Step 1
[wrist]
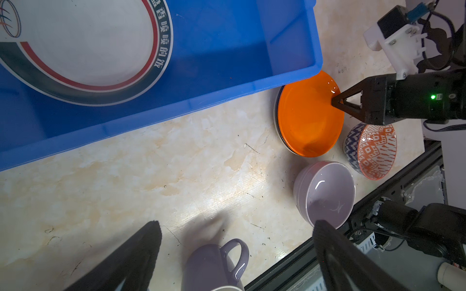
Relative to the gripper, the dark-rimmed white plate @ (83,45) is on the left.
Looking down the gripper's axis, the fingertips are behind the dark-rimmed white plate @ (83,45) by 6.8 in.
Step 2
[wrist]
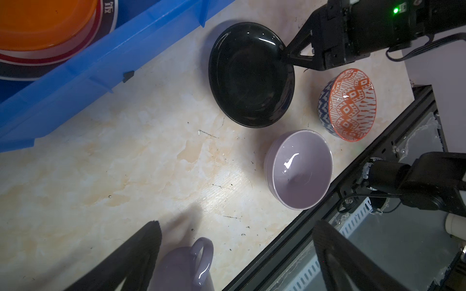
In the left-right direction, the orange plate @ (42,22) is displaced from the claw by 7.7 in to the left.
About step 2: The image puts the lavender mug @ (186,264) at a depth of 8.6 in.
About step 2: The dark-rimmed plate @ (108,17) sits 9.8 in from the gripper's fingertips.
